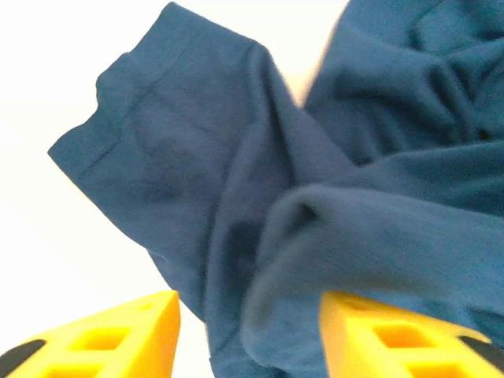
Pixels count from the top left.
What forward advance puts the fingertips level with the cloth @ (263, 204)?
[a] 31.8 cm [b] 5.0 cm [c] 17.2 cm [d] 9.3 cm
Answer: [d]
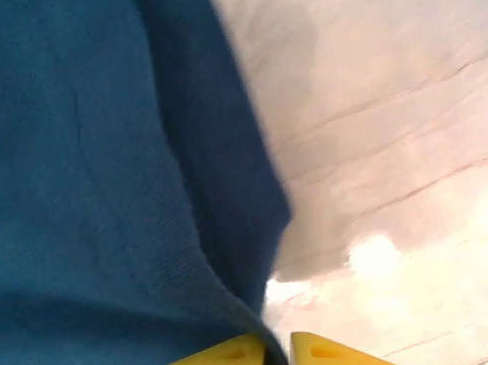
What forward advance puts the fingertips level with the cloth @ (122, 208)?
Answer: 1.7 cm
